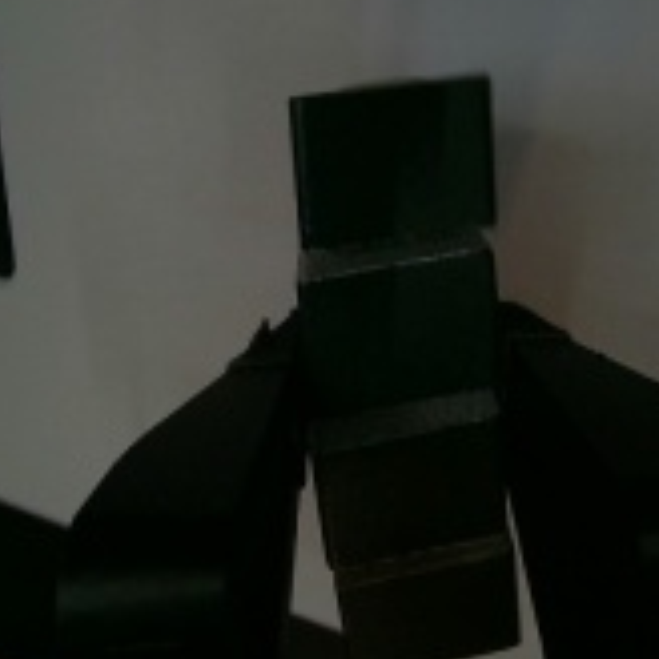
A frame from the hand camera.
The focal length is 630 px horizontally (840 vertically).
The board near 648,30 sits 7in from the camera.
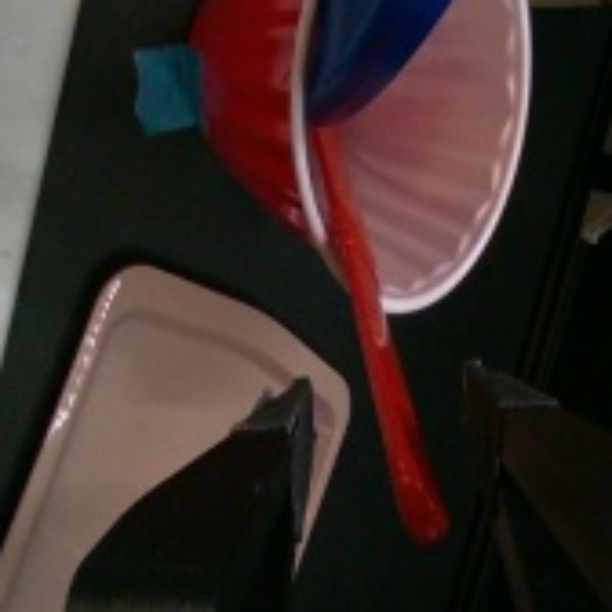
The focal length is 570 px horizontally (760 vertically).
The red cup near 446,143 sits 8in from the camera.
